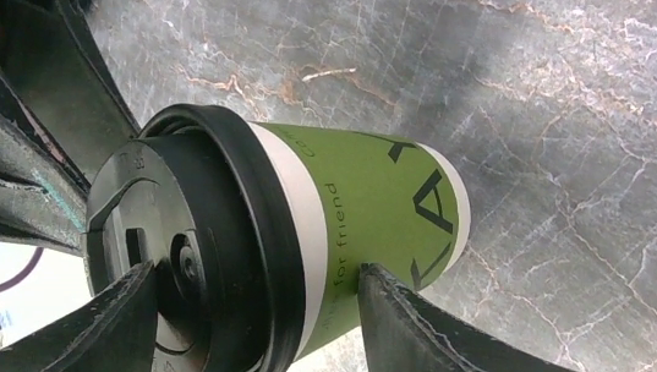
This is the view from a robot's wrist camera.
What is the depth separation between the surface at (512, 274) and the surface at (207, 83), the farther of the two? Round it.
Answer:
~12 cm
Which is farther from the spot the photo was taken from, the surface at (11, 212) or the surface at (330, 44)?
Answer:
The surface at (330, 44)
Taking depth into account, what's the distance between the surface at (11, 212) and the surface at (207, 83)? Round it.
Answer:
~17 cm
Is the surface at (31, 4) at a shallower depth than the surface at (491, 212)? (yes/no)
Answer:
Yes
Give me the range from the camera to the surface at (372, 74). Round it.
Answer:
~24 cm
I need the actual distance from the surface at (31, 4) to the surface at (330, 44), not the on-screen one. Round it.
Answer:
~13 cm
